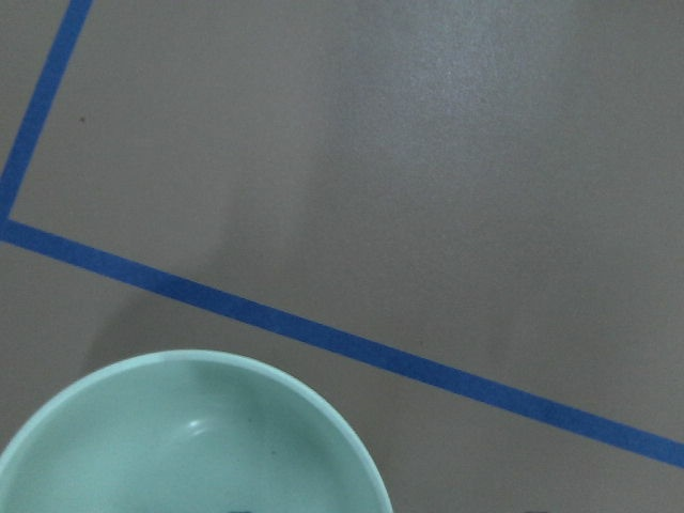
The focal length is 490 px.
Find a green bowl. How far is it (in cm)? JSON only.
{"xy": [172, 432], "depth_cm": 19.5}
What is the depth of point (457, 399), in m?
0.209
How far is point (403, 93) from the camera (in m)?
0.215
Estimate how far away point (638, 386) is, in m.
0.208
